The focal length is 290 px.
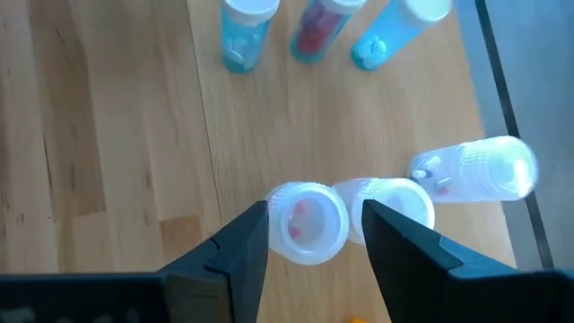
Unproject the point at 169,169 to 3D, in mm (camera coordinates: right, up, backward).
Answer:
(-125, -7, -292)

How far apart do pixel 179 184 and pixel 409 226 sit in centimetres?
25.7

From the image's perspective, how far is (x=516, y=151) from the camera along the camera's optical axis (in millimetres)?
140

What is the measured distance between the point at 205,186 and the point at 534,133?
183.6 centimetres

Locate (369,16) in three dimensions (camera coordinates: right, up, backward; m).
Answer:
(0.053, 0.100, -0.199)

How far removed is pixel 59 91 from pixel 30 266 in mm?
161

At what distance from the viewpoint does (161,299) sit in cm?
3.5

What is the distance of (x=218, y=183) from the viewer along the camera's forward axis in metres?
0.16

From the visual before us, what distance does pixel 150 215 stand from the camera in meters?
0.28

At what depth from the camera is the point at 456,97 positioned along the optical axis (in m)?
0.21

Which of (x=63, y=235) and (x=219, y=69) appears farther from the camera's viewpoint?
(x=63, y=235)

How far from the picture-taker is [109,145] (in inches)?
11.05

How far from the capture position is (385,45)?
17.0cm

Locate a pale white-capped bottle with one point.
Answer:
[308, 222]

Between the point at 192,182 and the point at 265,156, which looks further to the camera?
the point at 192,182

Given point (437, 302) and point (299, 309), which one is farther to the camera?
point (299, 309)

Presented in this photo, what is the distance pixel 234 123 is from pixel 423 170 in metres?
0.12

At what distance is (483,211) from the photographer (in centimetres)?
20.2
